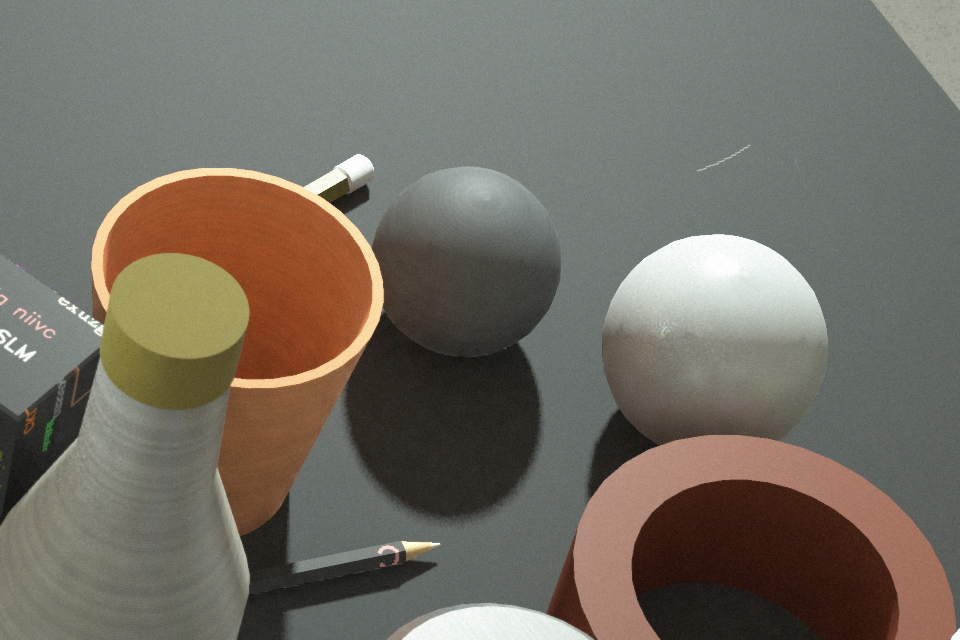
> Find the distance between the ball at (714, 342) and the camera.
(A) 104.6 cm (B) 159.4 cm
(A) 104.6 cm
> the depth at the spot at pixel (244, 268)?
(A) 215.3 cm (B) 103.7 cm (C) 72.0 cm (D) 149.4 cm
(B) 103.7 cm
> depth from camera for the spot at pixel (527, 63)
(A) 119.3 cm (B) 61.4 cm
(A) 119.3 cm
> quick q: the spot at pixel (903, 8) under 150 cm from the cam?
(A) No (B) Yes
(A) No
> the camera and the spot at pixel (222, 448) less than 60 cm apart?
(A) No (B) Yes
(A) No
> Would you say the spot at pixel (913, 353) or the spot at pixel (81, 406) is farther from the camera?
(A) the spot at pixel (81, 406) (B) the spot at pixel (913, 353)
(B) the spot at pixel (913, 353)
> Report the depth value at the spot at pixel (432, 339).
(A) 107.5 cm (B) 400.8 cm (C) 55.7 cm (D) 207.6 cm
(A) 107.5 cm
